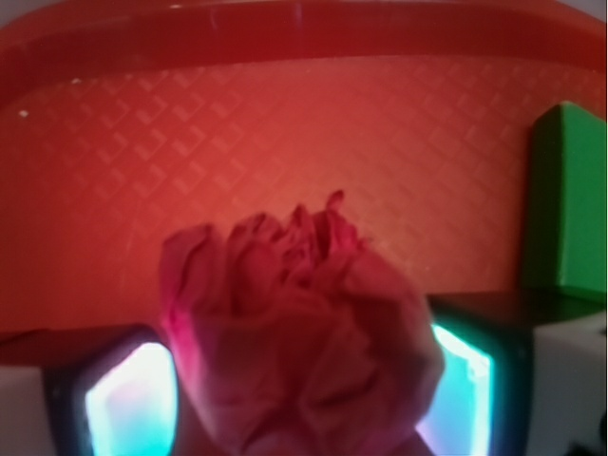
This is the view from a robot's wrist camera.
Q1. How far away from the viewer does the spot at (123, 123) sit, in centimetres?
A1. Depth: 8.9 cm.

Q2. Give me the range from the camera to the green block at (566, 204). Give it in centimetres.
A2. The green block at (566, 204) sits about 7.2 cm away.

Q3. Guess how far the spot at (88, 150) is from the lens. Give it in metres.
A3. The camera is 0.087 m from the spot at (88, 150).

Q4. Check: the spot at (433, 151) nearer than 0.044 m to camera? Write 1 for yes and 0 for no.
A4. 0

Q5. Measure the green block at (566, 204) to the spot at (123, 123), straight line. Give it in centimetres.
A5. Looks like 12.1 cm.

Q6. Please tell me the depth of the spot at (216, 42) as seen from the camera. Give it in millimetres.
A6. It's roughly 89 mm from the lens.

